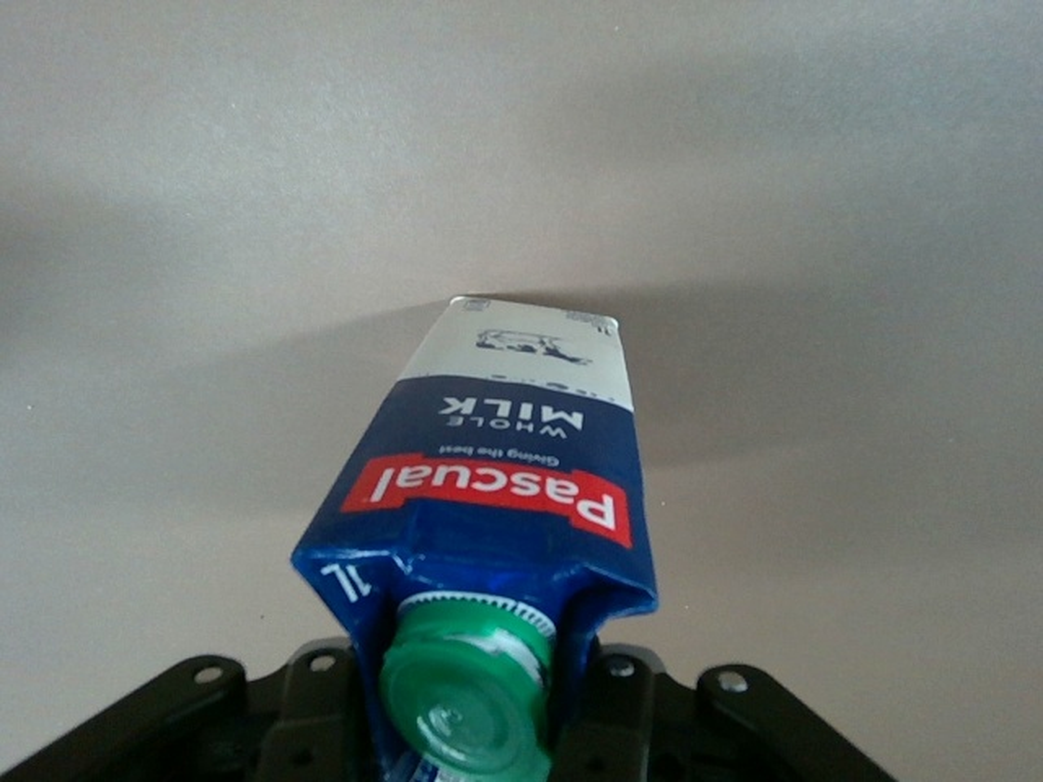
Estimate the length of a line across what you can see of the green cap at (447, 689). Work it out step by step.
True span ~ 3.0 cm
Edge pixels: (380, 689), (546, 691)
Span in the image = sqrt((546 - 380)**2 + (691 - 689)**2) = 166 px
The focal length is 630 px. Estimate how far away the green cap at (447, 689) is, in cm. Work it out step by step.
Depth = focal length * true span / span in the image = 630 * 3.0 / 166 = 11.4 cm
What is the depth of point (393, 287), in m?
0.277
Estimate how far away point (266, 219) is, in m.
0.268
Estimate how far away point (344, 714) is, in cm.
10.1
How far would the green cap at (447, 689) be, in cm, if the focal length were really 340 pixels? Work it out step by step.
Depth = focal length * true span / span in the image = 340 * 3.0 / 166 = 6.1 cm
